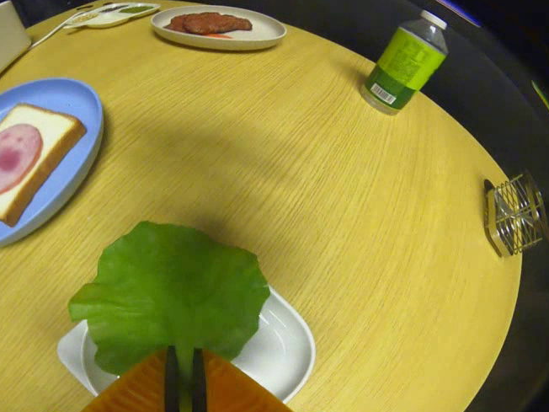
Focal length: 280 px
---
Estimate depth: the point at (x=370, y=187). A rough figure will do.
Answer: I'd say 251 mm.
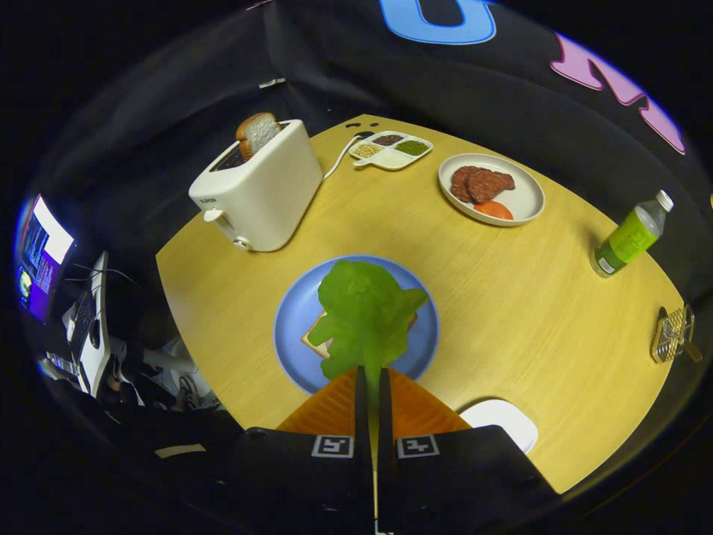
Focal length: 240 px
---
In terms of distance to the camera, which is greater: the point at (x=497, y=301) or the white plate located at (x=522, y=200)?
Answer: That would be the white plate located at (x=522, y=200).
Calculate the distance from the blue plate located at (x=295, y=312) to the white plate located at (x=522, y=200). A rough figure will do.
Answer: It's about 433 mm.
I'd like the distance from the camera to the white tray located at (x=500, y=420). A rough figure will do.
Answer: Close to 184 mm.
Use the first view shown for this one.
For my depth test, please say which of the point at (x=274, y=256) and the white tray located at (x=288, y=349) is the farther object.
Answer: The farther one is the point at (x=274, y=256).
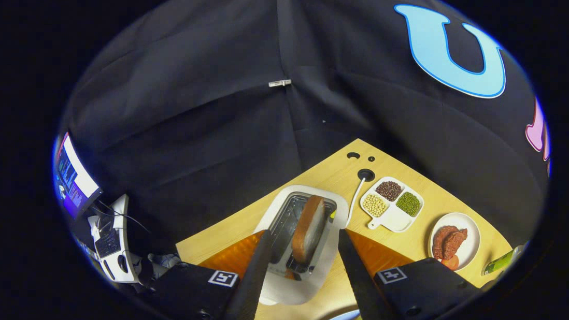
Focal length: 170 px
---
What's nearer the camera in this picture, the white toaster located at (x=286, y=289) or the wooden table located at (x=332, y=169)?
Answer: The nearer one is the white toaster.
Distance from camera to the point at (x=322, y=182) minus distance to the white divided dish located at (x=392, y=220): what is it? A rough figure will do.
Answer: It's 172 mm farther away.
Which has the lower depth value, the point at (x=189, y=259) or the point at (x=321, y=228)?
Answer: The nearer one is the point at (x=321, y=228).
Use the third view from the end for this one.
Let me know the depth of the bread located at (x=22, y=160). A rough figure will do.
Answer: 150 mm or so.
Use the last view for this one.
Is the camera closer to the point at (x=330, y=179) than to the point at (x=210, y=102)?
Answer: yep
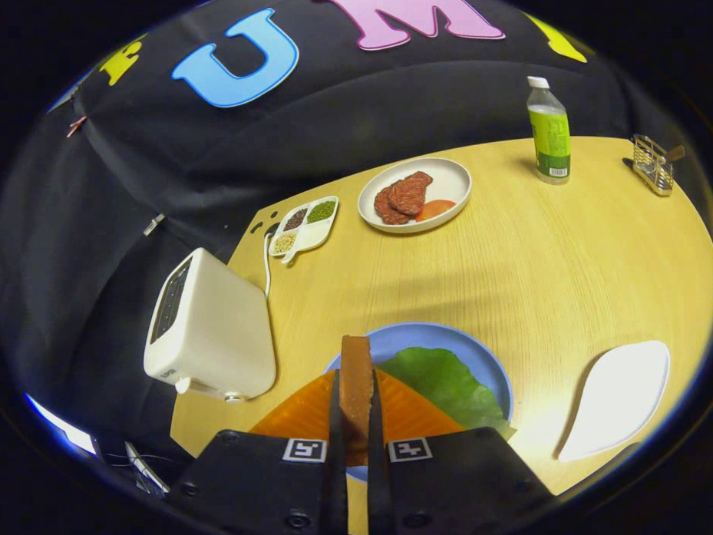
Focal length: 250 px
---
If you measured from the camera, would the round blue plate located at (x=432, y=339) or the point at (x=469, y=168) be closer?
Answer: Going with the round blue plate located at (x=432, y=339).
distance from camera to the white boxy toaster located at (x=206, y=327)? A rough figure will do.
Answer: Roughly 243 mm.
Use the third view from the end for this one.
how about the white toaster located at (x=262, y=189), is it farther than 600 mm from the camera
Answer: nope
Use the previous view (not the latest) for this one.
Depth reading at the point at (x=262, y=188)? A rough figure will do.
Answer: That's 977 mm.
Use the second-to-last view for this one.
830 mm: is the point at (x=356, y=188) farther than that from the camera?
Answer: nope
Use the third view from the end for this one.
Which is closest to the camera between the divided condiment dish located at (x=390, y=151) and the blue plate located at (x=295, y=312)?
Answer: Pretty sure it's the blue plate.
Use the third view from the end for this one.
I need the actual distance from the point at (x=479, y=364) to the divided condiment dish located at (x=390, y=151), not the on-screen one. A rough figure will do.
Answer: Roughly 489 mm.
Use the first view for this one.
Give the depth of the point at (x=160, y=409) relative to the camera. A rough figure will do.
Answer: It's roughly 63 mm from the lens.
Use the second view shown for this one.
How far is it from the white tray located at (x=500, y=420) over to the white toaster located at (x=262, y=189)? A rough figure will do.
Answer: Straight line: 447 mm.
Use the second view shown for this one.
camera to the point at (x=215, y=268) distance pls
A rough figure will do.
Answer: About 403 mm.
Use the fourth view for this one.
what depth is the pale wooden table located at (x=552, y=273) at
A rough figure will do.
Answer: The depth is 226 mm.
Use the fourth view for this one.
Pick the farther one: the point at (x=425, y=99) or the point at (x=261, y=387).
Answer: The point at (x=425, y=99) is the more distant one.
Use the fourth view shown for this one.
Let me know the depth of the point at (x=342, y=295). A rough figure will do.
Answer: Somewhere near 361 mm.
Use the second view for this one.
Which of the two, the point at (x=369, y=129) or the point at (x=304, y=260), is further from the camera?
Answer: The point at (x=369, y=129), by depth.
